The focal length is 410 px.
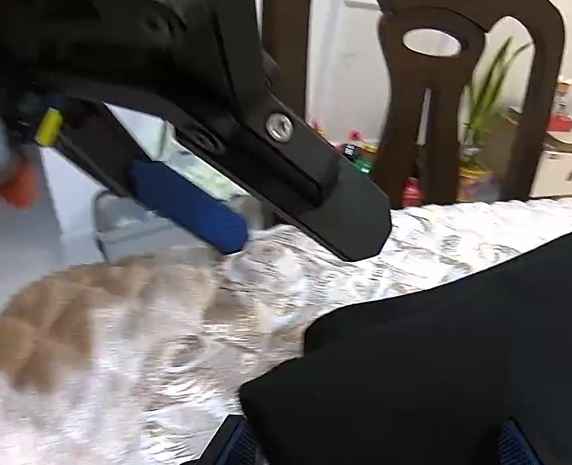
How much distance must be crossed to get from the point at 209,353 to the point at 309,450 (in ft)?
0.179

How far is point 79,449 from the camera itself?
0.102 m

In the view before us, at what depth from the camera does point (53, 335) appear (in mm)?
135

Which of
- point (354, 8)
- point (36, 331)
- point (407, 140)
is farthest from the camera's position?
point (354, 8)

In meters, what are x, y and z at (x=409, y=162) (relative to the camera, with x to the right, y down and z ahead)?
(0.150, -0.092, 0.492)

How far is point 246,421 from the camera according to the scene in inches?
4.07

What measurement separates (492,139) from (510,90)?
236 millimetres

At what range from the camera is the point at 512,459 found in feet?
0.270

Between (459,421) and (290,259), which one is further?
(290,259)

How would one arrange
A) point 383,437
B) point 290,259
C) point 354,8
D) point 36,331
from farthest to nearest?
point 354,8 > point 290,259 > point 36,331 > point 383,437

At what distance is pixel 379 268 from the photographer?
0.557ft

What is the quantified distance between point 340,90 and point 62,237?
1123mm

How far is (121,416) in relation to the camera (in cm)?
11.3

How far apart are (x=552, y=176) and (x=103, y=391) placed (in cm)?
182.3

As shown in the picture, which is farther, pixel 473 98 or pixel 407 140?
pixel 473 98

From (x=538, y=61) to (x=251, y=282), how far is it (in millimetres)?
492

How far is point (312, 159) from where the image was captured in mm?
94

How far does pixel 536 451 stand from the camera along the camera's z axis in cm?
7.2

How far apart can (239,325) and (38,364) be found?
8.0cm

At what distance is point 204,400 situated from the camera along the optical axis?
12.2 centimetres

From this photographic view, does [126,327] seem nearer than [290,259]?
Yes

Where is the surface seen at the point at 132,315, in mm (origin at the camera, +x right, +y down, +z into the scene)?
(-61, 29, 149)

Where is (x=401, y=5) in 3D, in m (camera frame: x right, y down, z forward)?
(0.110, -0.259, 0.391)
